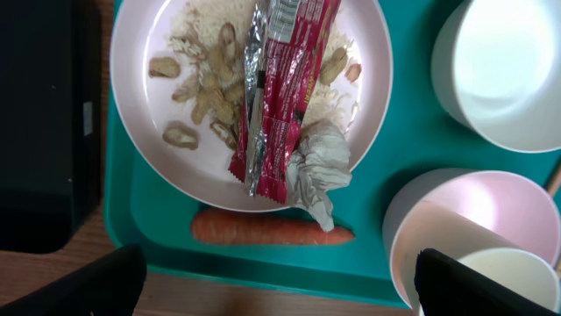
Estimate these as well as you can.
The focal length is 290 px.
- How far apart, point to point, are the surface at (541,71) and the surface at (216,289)?
- around 0.312 meters
- Please determine whether the surface at (257,87) is closer to the camera than the surface at (216,289).
- yes
- please estimate depth for the surface at (122,153)
- around 0.214 meters
